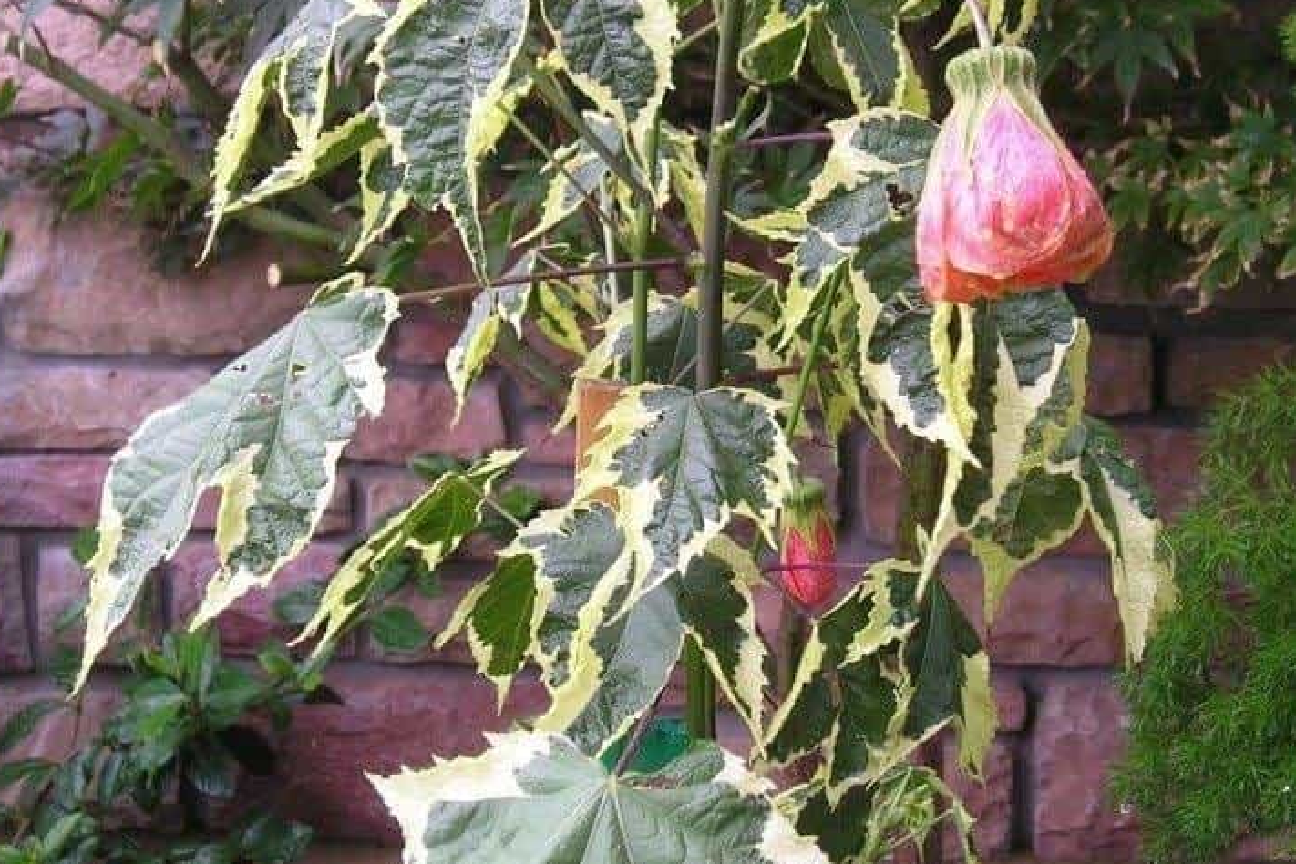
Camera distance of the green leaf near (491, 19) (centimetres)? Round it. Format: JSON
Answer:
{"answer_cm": 51}
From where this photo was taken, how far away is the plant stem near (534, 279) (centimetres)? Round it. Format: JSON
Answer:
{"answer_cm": 58}
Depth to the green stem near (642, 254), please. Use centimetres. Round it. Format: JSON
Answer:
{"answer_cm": 64}
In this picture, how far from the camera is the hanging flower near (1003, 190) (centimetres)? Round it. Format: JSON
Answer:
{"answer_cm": 50}
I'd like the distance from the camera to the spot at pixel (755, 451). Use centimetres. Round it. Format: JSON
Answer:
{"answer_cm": 56}
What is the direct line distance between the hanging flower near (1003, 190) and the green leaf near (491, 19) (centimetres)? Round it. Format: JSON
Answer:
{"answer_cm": 12}
